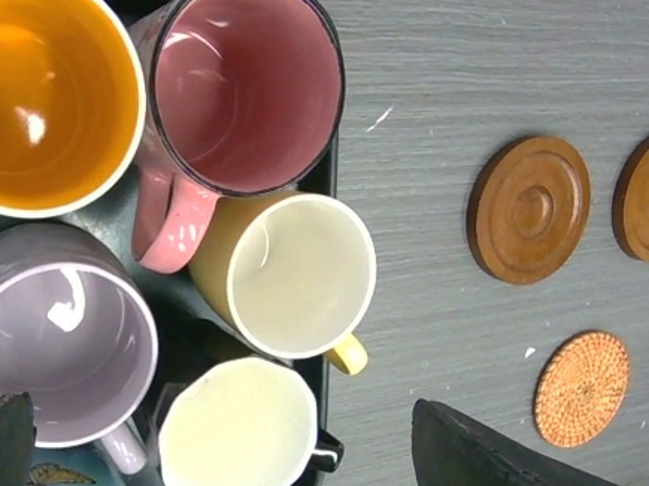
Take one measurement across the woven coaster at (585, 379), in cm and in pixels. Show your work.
Physical span: about 10.7 cm
Edges: (553, 444), (609, 334)
Span in pixels = sqrt((609 - 553)^2 + (444 - 334)^2) = 123 px
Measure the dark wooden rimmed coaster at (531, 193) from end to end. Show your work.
Physical span: about 10.7 cm
Edges: (505, 281), (552, 138)
Span in pixels = sqrt((552 - 505)^2 + (281 - 138)^2) = 151 px
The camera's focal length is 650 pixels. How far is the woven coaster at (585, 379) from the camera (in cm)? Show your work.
Depth = focal length * physical span / span in pixels = 650 * 10.7 / 123 = 56.5 cm
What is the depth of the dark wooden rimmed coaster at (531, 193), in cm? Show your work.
Depth = focal length * physical span / span in pixels = 650 * 10.7 / 151 = 46.1 cm
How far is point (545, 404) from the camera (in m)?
0.546
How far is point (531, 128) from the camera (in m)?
0.466
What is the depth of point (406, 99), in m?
0.422
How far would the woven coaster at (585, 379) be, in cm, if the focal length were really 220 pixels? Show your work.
Depth = focal length * physical span / span in pixels = 220 * 10.7 / 123 = 19.1 cm
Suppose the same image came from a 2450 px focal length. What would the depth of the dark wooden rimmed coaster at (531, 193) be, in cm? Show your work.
Depth = focal length * physical span / span in pixels = 2450 * 10.7 / 151 = 173.6 cm
